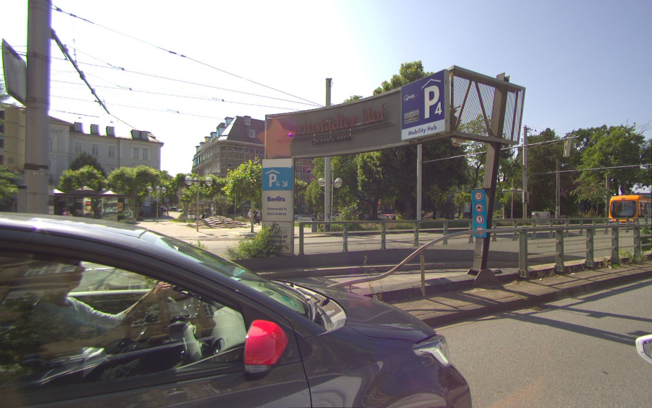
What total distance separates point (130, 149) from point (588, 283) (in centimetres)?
7087

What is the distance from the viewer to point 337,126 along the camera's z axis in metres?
8.24

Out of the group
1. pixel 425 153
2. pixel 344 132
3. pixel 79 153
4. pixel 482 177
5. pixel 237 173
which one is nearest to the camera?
pixel 482 177

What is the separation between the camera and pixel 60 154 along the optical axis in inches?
2209

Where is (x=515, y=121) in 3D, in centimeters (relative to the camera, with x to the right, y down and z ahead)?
(396, -172, 709)

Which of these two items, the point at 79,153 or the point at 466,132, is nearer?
the point at 466,132

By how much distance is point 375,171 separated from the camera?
30.3m

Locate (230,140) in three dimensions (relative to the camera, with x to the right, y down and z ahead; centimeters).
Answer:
(-2123, -1374, 7236)

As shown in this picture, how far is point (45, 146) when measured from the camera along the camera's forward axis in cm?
669

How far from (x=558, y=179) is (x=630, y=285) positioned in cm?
4173

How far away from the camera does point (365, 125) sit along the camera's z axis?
7.73m

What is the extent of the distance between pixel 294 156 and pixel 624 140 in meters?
65.8

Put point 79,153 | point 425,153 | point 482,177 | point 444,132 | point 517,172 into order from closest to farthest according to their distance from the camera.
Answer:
point 444,132 < point 482,177 < point 425,153 < point 517,172 < point 79,153

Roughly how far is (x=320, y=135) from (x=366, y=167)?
2406cm

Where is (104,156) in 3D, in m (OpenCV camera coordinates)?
(-40.47, -8.60, 60.42)

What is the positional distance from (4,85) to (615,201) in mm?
46279

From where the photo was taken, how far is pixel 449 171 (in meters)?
30.9

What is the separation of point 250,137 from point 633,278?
72.8 meters

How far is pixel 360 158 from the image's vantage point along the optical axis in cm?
3203

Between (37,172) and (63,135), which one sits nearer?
(37,172)

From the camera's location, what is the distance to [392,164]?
3022 centimetres

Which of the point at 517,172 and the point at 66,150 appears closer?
the point at 517,172

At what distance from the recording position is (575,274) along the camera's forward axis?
739 centimetres
